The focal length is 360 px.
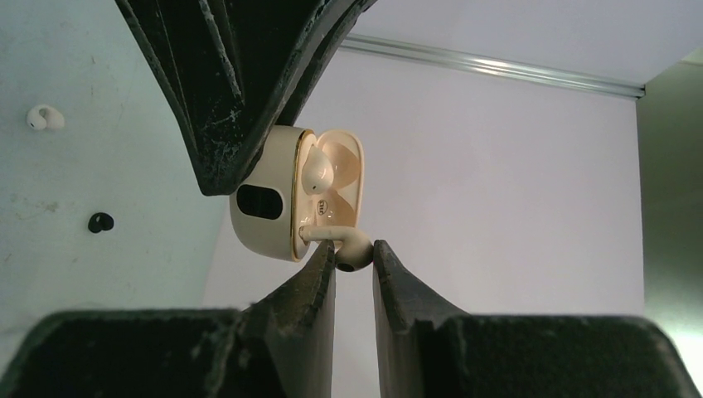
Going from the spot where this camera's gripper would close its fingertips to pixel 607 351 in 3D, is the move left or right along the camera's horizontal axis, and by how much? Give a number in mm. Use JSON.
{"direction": "right", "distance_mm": 23}

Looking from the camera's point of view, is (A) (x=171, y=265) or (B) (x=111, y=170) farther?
(A) (x=171, y=265)

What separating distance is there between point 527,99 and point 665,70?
12.18 inches

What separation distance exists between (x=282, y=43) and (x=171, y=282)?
1.981 ft

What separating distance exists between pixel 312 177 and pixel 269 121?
0.090 feet

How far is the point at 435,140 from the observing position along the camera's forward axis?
0.838 meters

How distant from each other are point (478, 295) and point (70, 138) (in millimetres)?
729

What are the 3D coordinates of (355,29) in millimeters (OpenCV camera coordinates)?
(1, -407, 852)

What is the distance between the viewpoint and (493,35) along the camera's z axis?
0.792 m

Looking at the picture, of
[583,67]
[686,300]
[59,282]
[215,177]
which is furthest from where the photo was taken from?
[686,300]

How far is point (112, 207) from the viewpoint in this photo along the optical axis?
16.70 inches

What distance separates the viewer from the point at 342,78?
2.865 ft

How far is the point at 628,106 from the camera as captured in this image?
87.0 centimetres

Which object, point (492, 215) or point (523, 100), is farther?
point (523, 100)

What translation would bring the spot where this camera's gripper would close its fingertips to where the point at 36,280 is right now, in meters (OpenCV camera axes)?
(-0.302, 0.060, 0.187)

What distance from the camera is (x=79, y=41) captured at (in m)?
0.339

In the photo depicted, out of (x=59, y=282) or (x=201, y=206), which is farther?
(x=201, y=206)

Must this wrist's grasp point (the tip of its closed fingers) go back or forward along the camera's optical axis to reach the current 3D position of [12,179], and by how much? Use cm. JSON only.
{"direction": "forward", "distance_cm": 14.7}

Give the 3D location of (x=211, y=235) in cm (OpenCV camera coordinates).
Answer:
(-30.0, 7.7, 74.9)

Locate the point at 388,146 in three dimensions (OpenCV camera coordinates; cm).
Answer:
(7.8, -12.3, 83.2)

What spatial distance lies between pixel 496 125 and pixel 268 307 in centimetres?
87.4

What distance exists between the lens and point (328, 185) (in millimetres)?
144

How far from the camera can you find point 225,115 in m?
0.119

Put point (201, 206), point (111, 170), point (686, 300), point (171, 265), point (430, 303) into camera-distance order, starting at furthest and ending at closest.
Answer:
point (686, 300) > point (201, 206) > point (171, 265) > point (111, 170) > point (430, 303)

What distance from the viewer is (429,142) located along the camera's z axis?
0.836 m

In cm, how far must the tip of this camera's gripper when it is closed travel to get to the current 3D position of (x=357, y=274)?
62.3

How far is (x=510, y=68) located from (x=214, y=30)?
0.912 m
